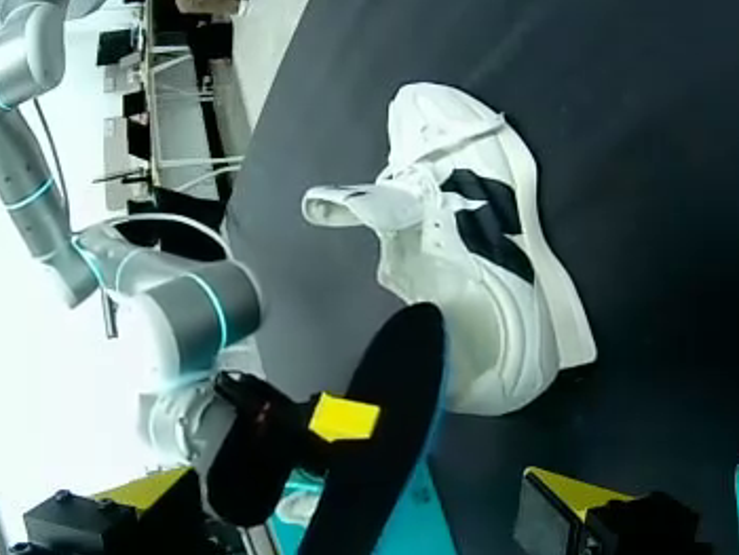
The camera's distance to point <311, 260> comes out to 28.0 in.
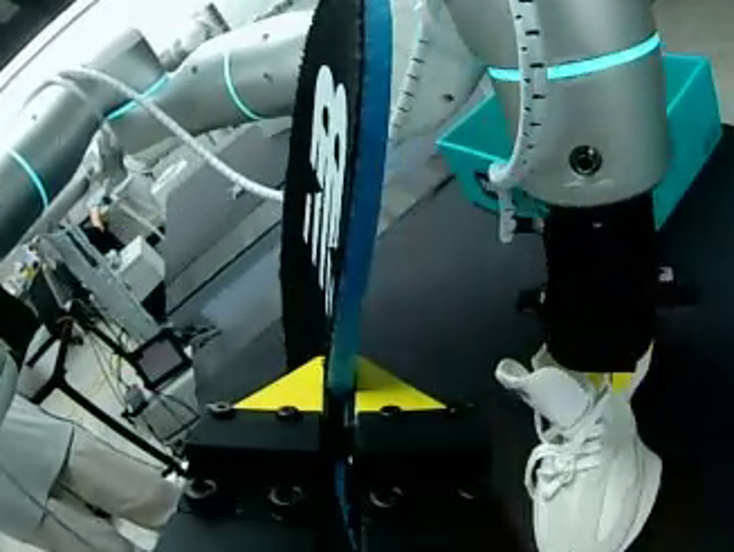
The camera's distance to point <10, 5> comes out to 115.8 in.
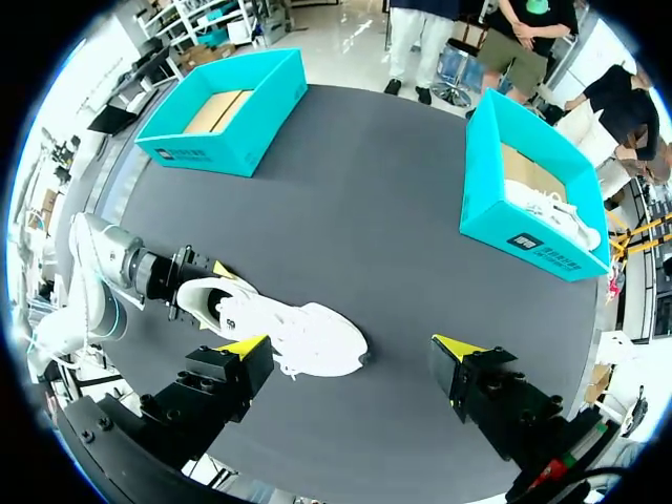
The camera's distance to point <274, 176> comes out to 15.5 in.
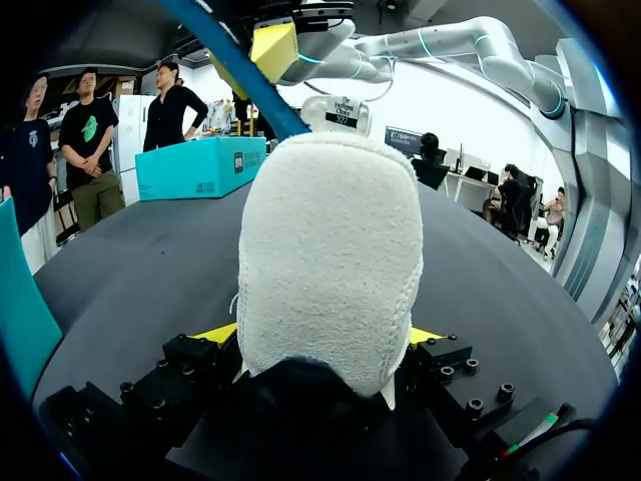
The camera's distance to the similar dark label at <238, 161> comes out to 19.6 in.
